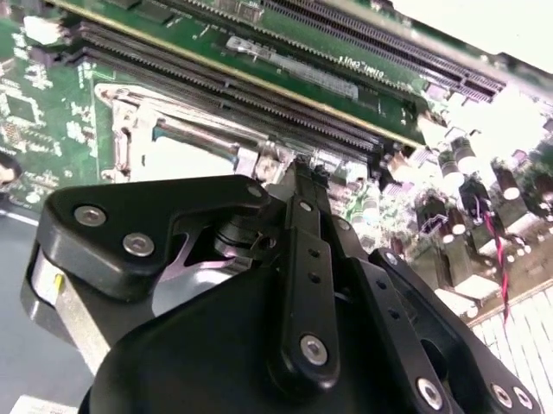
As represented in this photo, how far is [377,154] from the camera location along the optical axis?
0.151 meters

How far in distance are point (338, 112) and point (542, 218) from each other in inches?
4.29

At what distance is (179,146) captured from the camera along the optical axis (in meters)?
0.163

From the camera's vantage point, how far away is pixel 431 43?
0.115 meters

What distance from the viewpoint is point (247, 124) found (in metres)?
0.154

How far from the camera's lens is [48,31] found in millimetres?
122

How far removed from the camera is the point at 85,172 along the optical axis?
0.198 meters

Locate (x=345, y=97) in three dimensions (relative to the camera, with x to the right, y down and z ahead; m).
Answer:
(0.024, -0.037, 0.116)

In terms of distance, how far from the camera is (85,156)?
0.619 ft

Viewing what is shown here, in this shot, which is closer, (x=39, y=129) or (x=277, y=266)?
(x=277, y=266)

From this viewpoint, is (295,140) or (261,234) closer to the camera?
(261,234)

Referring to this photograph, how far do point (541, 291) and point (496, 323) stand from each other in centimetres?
2.8

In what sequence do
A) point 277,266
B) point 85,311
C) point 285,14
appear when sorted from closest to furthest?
point 85,311, point 277,266, point 285,14

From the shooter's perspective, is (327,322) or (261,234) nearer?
(327,322)

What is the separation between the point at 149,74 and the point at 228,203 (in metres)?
0.080

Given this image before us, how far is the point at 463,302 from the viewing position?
0.176 m

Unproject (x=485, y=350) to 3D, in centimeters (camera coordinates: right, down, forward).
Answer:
(5.5, 3.8, 8.9)

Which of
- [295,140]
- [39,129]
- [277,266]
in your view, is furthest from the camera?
[39,129]

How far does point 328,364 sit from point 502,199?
5.60 inches

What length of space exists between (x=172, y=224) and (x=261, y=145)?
87 mm

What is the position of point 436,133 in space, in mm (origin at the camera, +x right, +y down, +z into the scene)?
(60, -27, 127)

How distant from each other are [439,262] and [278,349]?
15.4 cm

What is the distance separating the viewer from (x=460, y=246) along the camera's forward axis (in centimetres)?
17.8
